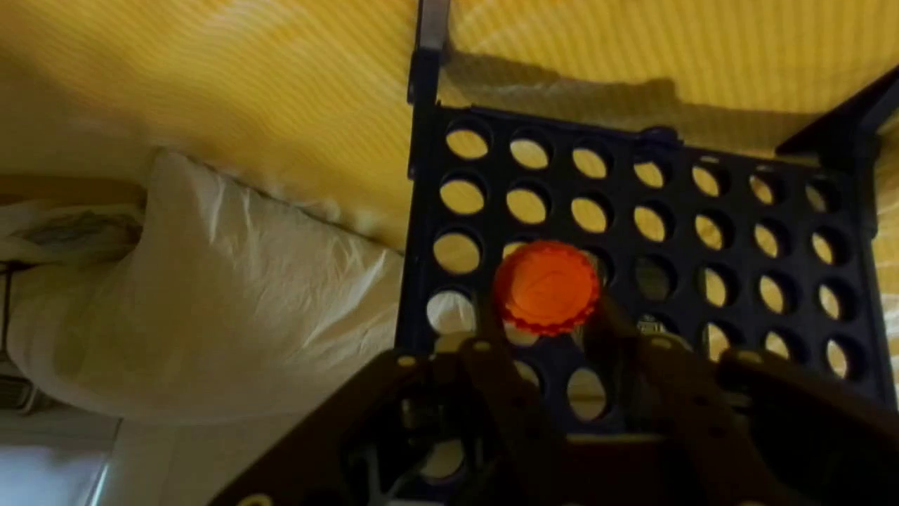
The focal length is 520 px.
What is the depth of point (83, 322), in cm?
51.4
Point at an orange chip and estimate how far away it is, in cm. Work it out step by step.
Location: (549, 284)
Edges: (494, 288), (600, 288)
Size in the image = 600 − 494 = 106 px
True size ≈ 3.2 cm
Depth = focal length × true size ÷ size in the image = 520 × 3.2 ÷ 106 = 15.7 cm
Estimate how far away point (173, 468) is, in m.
1.263
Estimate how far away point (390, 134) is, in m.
0.370
